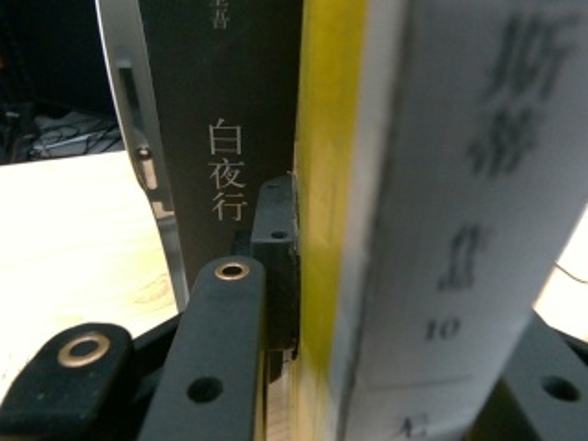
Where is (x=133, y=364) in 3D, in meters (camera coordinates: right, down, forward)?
(-0.026, 0.023, 0.063)

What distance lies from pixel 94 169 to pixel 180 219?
9.86 inches

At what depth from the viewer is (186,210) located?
0.12 metres

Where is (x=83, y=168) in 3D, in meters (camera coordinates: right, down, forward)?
(-0.177, -0.044, 0.336)

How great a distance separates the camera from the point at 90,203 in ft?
0.98

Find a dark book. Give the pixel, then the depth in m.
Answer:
(226,120), 0.107 m

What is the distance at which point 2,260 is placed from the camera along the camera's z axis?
0.821 feet

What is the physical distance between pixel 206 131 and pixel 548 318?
8.74 inches

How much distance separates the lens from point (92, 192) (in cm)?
30.9

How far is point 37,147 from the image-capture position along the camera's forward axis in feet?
5.06

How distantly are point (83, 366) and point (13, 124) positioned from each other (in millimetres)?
1703

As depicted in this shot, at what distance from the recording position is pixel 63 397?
5.2 centimetres

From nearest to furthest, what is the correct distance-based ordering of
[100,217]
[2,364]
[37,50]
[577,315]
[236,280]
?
[236,280] → [2,364] → [577,315] → [100,217] → [37,50]

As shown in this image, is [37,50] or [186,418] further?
[37,50]

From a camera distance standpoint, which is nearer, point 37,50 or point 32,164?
point 32,164

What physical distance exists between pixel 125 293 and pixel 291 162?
167 mm

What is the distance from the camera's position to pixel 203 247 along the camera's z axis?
127 mm

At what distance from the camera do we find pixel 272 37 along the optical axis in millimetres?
90
